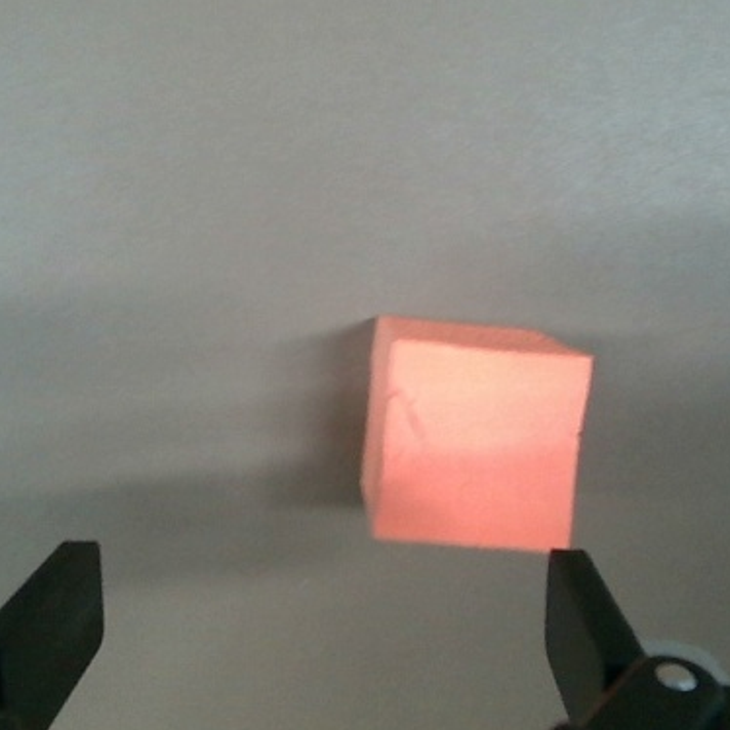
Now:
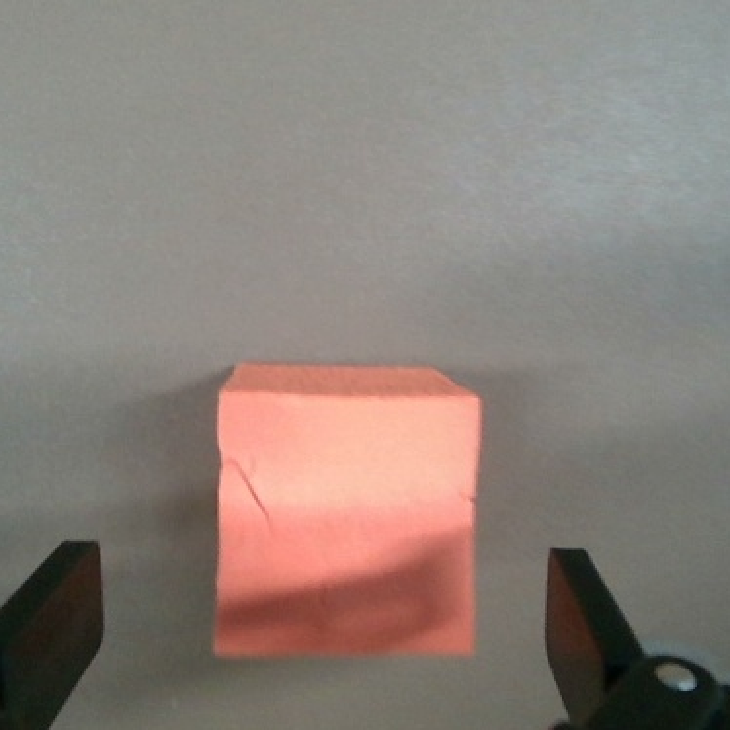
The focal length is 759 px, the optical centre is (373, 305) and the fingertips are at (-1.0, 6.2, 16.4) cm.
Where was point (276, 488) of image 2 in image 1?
[428, 417]
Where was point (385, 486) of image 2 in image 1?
[513, 422]
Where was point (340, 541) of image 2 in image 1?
[475, 462]
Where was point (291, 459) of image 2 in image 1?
[441, 396]
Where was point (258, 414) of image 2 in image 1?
[418, 358]
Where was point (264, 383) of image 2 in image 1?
[414, 335]
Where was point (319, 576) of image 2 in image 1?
[456, 488]
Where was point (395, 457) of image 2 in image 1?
[522, 400]
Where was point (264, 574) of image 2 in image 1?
[414, 482]
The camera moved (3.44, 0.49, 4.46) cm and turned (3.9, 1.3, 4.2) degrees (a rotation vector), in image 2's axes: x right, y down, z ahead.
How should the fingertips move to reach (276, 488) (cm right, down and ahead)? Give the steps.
In image 1: (428, 417)
Lens distortion: small
With the camera's turn undone = (428, 417) rotated by (-3.9, -1.3, -4.2) degrees = (421, 466)
Disparity in x = 421 − 276 = 145 px
Pixels from centre = 421 − 373 = 48 px
Depth = (focal length × move right − pixels from centre × move ahead) ÷ disparity = (759 × 3.44 − 48 × 4.46) ÷ 145 = (2610.96 − 214.08) ÷ 145 = 2396.88 ÷ 145 = 16.5 cm
Right of the camera = (x − centre x) × depth ÷ focal length = (276 − 373) × 16.5 ÷ 759 = -2.1 cm
Down from the camera = (y − centre y) × depth ÷ focal length = (488 − 305) × 16.5 ÷ 759 = 4.0 cm
Offset = (right, down, depth) − fingertips = (-2.1, 4.0, 16.5) − (-1.0, 6.2, 16.4) = (-1.1, -2.2, 0.1) cm
Would closing now pinch that exact spot? no
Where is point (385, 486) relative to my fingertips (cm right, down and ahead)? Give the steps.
In image 1: (513, 422)
Lens distortion: small
With the camera's turn undone = (513, 422) rotated by (-3.9, -1.3, -4.2) degrees = (507, 465)
Disparity in x = 507 − 385 = 122 px
Pixels from centre = 507 − 373 = 134 px
Depth = (focal length × move right − pixels from centre × move ahead) ÷ disparity = (759 × 3.44 − 134 × 4.46) ÷ 122 = (2610.96 − 597.64) ÷ 122 = 2013.32 ÷ 122 = 16.5 cm
Right of the camera = (x − centre x) × depth ÷ focal length = (385 − 373) × 16.5 ÷ 759 = 0.3 cm
Down from the camera = (y − centre y) × depth ÷ focal length = (486 − 305) × 16.5 ÷ 759 = 3.9 cm
Offset = (right, down, depth) − fingertips = (0.3, 3.9, 16.5) − (-1.0, 6.2, 16.4) = (1.3, -2.3, 0.1) cm
Would closing now pinch that exact spot? no
